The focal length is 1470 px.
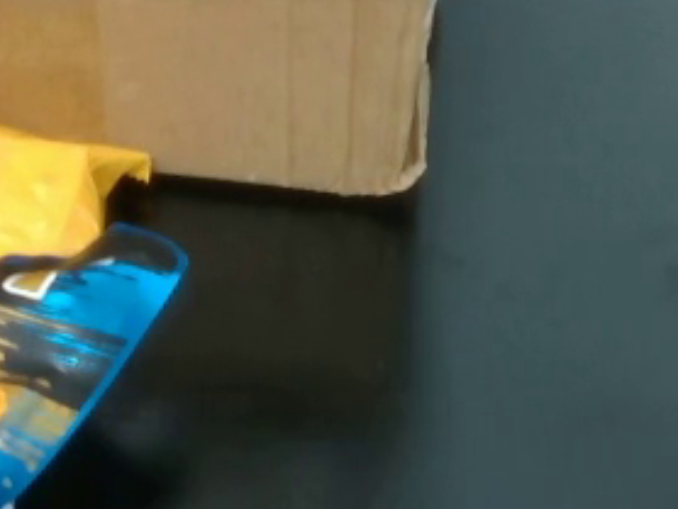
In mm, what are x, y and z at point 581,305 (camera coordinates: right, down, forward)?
(85, 18, 514)

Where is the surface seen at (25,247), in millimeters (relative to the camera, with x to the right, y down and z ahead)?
(-100, -2, 492)

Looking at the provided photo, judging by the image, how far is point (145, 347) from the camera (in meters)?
0.480

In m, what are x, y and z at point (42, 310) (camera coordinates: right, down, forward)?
(-0.079, 0.015, 0.407)

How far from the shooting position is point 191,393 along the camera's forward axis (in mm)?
470

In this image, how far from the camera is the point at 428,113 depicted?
0.605m

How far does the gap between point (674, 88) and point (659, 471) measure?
234 mm

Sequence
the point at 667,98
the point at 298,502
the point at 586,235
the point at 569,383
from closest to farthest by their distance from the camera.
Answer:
the point at 298,502 < the point at 569,383 < the point at 586,235 < the point at 667,98

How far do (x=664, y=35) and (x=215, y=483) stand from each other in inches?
13.42

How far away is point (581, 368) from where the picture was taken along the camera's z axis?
48.7cm

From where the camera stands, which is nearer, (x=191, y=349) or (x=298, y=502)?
(x=298, y=502)

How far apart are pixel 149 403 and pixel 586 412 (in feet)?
0.454

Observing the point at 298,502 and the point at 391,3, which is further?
the point at 391,3

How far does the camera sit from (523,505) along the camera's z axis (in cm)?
43.8

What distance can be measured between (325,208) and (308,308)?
0.189 ft

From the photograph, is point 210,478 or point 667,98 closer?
point 210,478

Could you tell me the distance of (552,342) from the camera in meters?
0.498

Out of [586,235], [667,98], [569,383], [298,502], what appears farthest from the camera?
[667,98]

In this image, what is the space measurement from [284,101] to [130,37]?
0.056 m

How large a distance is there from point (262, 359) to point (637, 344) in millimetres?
128

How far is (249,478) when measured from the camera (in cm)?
44.2

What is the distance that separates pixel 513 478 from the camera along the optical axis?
44.6 centimetres

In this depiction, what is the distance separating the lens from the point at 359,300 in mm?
511
